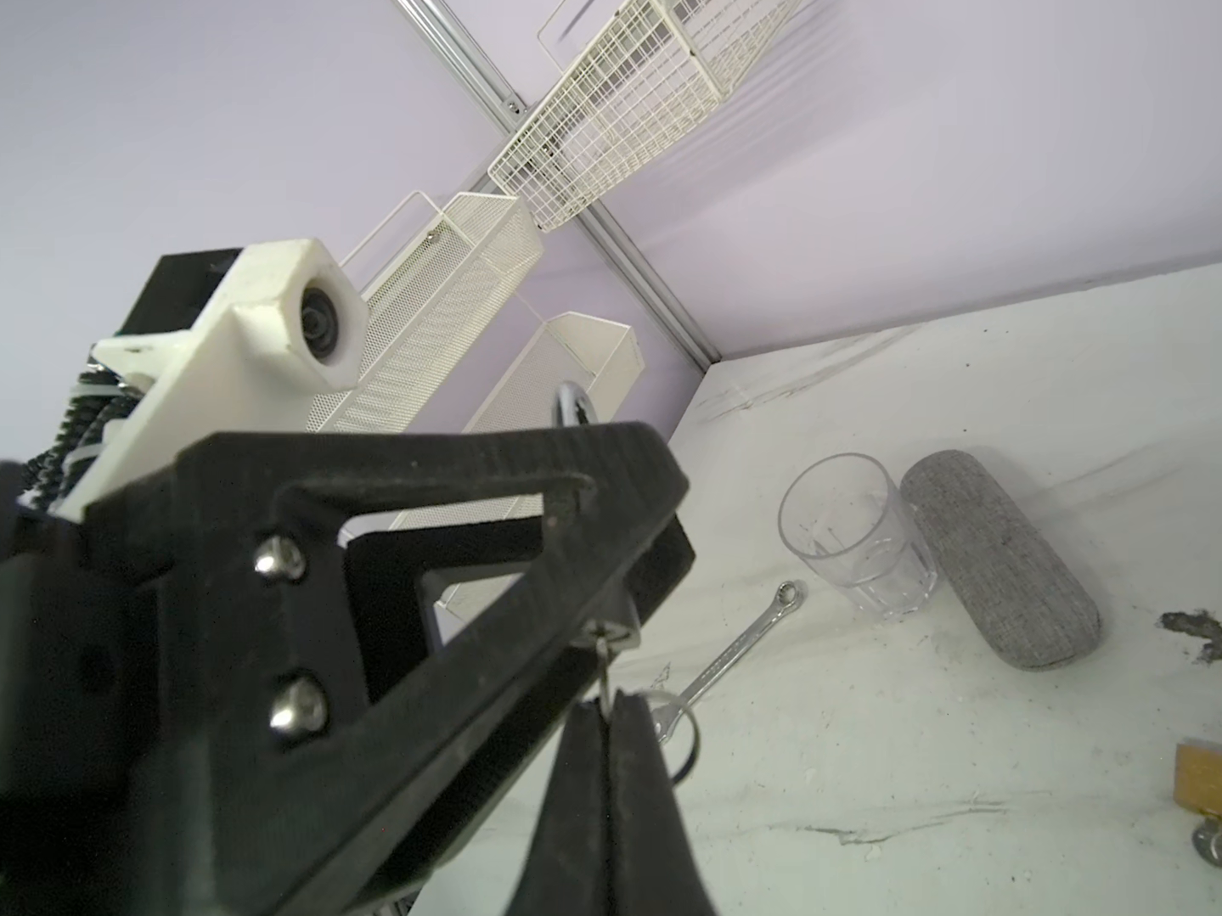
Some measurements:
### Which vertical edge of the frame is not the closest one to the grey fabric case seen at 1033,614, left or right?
left

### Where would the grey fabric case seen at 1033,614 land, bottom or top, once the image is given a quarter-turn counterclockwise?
top

